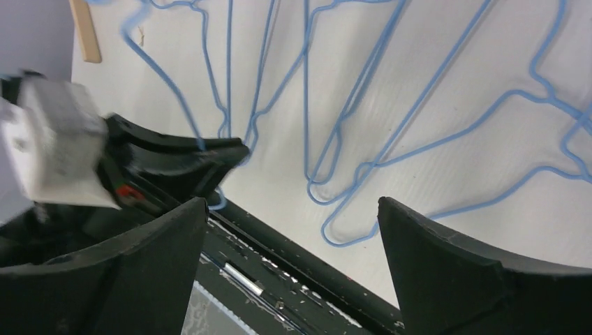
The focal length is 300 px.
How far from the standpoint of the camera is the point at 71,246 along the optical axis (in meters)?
0.21

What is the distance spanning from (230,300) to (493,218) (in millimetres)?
357

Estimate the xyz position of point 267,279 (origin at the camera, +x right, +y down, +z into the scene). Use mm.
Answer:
(-37, 149, 406)

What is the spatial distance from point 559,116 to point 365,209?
181 mm

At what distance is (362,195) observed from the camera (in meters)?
0.33

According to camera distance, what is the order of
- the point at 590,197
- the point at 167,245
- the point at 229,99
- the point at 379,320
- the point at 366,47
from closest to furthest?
the point at 167,245, the point at 590,197, the point at 366,47, the point at 379,320, the point at 229,99

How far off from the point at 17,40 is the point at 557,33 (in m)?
0.82

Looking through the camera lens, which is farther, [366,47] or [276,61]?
[276,61]

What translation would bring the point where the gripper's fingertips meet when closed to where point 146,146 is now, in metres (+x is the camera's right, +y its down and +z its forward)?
(-0.107, -0.033, 0.072)

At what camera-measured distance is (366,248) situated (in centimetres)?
33.2

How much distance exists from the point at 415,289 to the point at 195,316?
1.574 feet

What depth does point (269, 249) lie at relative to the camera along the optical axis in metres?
0.40

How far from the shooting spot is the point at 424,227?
10.2 centimetres

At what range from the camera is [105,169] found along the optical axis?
0.19 metres

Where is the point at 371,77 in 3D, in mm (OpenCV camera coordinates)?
(78, -93, 305)

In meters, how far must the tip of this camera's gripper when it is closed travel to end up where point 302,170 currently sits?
0.21

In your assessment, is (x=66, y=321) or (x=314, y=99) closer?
(x=66, y=321)

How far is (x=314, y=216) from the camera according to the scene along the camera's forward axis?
360 mm

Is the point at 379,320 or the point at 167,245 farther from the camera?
the point at 379,320

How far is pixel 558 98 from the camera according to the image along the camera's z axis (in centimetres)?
23.4

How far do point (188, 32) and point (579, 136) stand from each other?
1.470ft

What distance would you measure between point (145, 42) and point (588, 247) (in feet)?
1.92

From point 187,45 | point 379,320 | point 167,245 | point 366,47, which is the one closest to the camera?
point 167,245

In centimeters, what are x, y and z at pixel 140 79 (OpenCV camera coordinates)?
(-25.1, -14.6, 49.0)

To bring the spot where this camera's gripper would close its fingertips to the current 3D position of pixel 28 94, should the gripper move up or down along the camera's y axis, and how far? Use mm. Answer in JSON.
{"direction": "up", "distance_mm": 51}

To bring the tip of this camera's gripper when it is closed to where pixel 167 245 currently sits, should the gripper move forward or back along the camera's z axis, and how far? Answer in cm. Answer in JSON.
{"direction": "back", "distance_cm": 4.7}

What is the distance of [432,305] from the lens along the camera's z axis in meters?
0.09
